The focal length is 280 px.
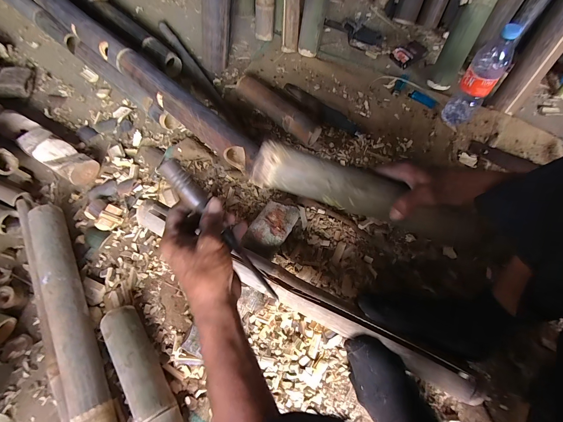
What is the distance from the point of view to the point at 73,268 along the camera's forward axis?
1.768 feet

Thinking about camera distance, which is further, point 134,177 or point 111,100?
point 111,100

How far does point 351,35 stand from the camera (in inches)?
33.29

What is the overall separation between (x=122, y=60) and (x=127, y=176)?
0.282m

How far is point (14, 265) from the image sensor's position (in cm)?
57.9

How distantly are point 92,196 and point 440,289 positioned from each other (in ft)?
2.562

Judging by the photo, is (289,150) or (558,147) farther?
(558,147)

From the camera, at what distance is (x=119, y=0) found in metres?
0.965

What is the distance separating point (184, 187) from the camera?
337 mm

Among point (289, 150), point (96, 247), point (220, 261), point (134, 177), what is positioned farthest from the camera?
point (134, 177)

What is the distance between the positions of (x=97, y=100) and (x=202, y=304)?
778mm

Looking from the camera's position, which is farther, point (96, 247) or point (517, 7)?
point (517, 7)

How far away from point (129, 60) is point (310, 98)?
0.460 metres

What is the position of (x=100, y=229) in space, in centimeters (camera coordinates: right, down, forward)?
(-39.6, 4.0, 60.3)

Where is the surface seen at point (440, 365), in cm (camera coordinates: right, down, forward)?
(25.4, 24.8, 44.2)

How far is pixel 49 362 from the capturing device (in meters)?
0.471

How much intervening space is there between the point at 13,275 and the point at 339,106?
0.846 m

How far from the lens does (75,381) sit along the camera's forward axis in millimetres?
436

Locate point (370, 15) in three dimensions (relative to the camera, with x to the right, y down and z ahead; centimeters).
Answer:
(29.7, -65.5, 92.5)

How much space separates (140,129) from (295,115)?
0.420 meters

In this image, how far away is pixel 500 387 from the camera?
1.555 feet

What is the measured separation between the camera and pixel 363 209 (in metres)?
0.411

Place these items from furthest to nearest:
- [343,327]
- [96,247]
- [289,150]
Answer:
[96,247] → [343,327] → [289,150]
